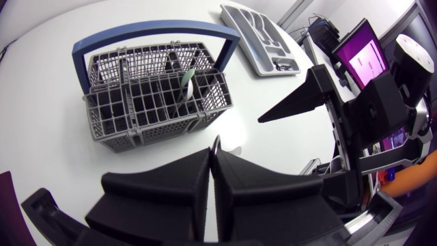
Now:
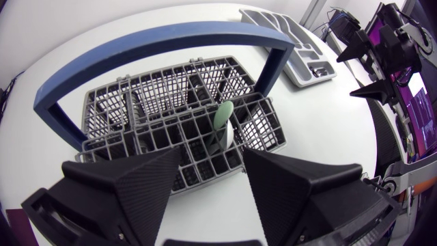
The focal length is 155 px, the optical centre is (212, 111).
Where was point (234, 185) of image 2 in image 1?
[194, 143]
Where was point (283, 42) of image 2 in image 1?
[230, 35]
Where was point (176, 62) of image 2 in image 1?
[161, 42]
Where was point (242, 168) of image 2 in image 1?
[197, 115]
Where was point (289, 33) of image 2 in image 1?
[262, 31]
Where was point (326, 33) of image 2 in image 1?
[303, 36]
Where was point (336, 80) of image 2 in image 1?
[299, 76]
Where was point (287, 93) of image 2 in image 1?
[247, 79]
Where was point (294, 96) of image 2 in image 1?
[254, 82]
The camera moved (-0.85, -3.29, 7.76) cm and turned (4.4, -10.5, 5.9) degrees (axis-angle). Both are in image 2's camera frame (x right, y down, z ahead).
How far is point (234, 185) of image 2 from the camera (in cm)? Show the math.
Same point in image 1: (194, 143)
Lens distortion: too large to triangulate
Estimated depth ≈ 24.1 cm
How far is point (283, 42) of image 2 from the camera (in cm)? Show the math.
Same point in image 1: (230, 35)
Lens distortion: too large to triangulate
Estimated depth ≈ 10.3 cm
